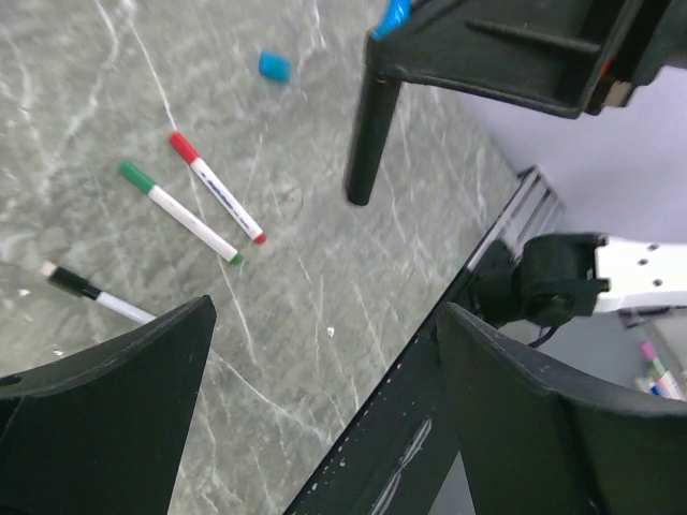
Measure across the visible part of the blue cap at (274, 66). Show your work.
True span: about 3.3 cm
Edge pixels: (259, 62), (290, 71)
Span in the image = sqrt((290 - 259)^2 + (71 - 62)^2) = 32 px
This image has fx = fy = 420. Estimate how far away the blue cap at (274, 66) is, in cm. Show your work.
Depth = focal length * true span / span in the image = 420 * 3.3 / 32 = 43.3 cm
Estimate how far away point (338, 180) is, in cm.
46.3
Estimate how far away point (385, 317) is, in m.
0.45
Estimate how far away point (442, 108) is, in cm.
60.5
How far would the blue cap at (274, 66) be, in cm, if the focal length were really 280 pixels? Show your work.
Depth = focal length * true span / span in the image = 280 * 3.3 / 32 = 28.9 cm
